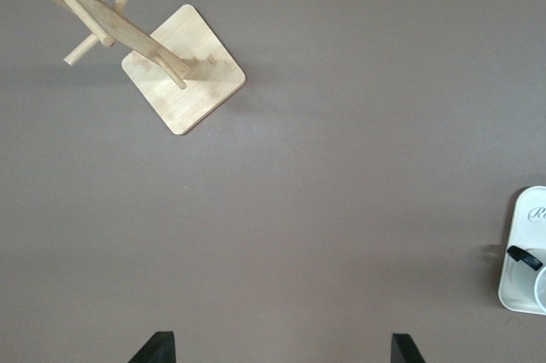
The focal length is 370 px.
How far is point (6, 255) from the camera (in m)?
0.695
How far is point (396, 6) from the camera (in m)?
0.599
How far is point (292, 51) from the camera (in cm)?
61.8
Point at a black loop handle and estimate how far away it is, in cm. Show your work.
Position in the image: (518, 253)
Opposite edges: (507, 249), (541, 266)
Apparent size = sqrt((541 - 507)^2 + (266 - 249)^2) = 38 px
Physical size: about 6.0 cm
Depth = focal length * physical size / apparent size = 370 * 6.0 / 38 = 58.4 cm
